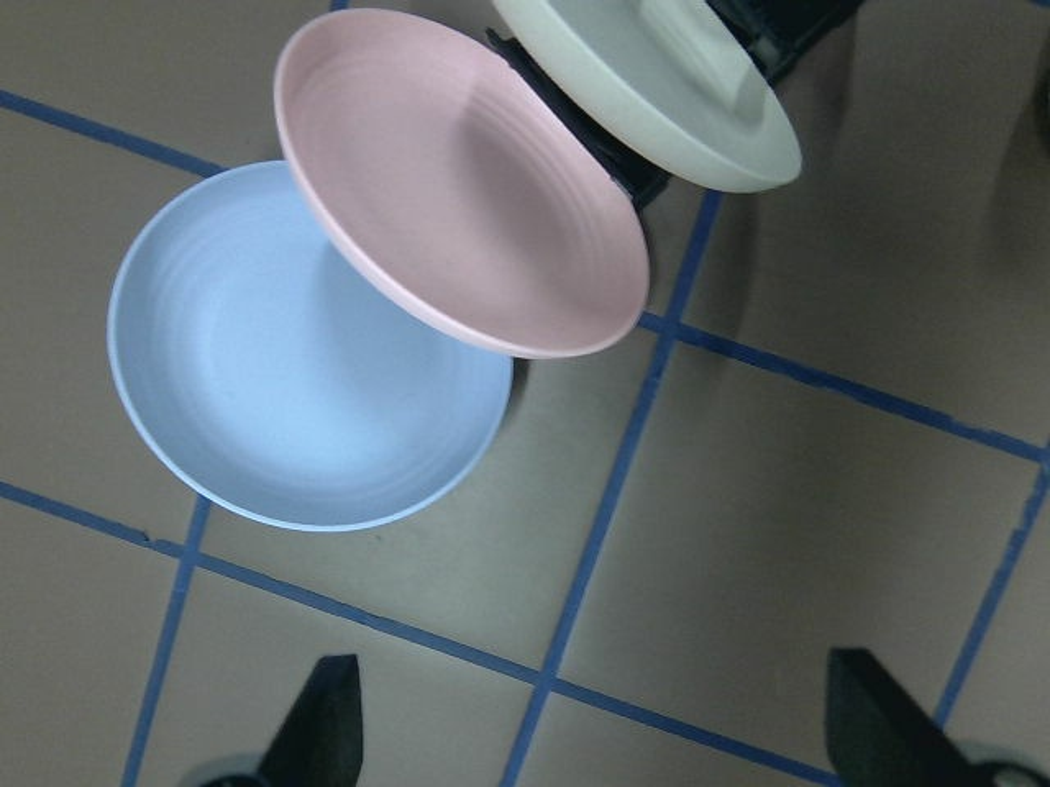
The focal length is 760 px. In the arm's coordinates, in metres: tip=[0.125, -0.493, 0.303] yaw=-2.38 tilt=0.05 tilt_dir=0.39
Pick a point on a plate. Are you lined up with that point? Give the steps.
Plate: at (301, 400)
Where the gripper would land: (575, 440)
Gap right in the image ≈ -0.153 m
Gap up in the image ≈ 0.032 m
Image right, in the arm's axes = (cos(yaw), sin(yaw)) = (cos(-2.38), sin(-2.38)) = (-0.724, -0.690)
Image up, in the arm's axes = (-sin(yaw), cos(yaw)) = (0.690, -0.724)
Move = gap right · image right + gap up · image up = -0.153 · (-0.724, -0.690) + 0.032 · (0.690, -0.724) = (0.133, 0.082) m
New position = tip + move = (0.125, -0.493) + (0.133, 0.082) = (0.258, -0.411) m
Distance to move = √(0.133² + 0.082²) = 0.156 m
Lined up (within 0.02 m)? 0.156 ≥ 0.02, so no
